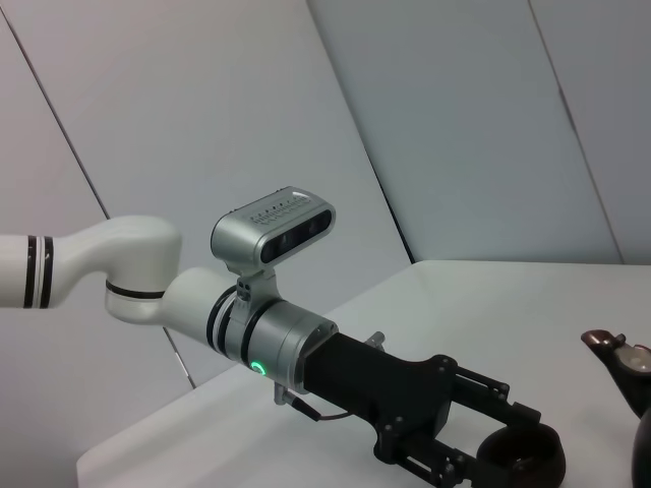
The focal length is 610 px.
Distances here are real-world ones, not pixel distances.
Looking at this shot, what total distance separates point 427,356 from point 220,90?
1.645ft

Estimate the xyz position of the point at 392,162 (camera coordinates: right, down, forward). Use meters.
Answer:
(0.095, -0.133, 0.980)

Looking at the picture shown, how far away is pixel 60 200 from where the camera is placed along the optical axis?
82.2 centimetres

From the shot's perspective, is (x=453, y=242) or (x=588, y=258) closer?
(x=588, y=258)

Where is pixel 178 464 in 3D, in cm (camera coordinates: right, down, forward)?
(-16.5, 23.4, 66.5)

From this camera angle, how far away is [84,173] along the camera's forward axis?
2.734ft

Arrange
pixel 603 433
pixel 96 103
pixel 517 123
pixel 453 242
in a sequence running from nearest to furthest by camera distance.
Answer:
pixel 603 433, pixel 517 123, pixel 96 103, pixel 453 242

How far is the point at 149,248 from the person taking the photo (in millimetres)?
533

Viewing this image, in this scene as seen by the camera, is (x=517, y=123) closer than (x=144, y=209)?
Yes

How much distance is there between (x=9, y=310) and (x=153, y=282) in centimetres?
35.8

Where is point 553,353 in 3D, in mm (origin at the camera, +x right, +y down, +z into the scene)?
(197, 96, 553)

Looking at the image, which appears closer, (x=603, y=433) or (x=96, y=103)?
(x=603, y=433)

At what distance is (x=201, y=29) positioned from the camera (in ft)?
2.926

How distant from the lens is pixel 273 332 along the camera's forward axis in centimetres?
46.4

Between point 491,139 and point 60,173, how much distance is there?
56.2 cm

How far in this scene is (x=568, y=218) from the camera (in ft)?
2.401

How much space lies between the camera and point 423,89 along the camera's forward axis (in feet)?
2.742

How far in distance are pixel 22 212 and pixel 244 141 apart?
315 millimetres

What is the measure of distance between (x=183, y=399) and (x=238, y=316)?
0.436m

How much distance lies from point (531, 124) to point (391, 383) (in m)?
0.423

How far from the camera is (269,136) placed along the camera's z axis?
3.087ft

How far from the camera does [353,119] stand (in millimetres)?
1006

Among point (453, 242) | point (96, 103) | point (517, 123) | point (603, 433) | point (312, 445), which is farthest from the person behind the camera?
point (453, 242)
